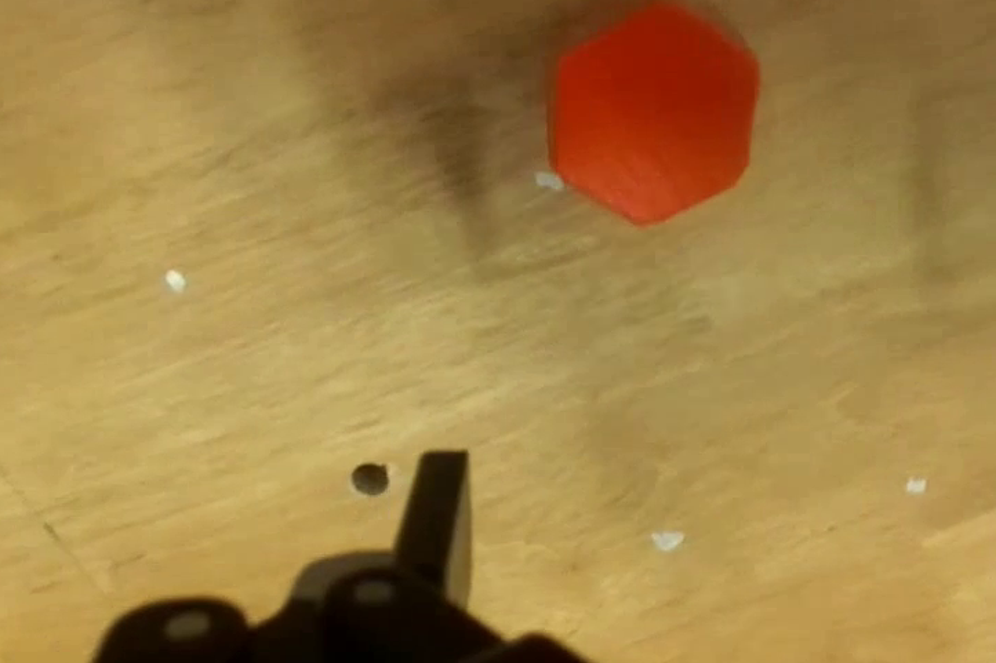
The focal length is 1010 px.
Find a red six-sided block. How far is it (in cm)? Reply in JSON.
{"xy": [658, 110], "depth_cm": 17.5}
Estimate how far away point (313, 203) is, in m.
0.21
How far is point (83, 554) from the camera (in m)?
0.26
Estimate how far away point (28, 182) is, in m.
0.21
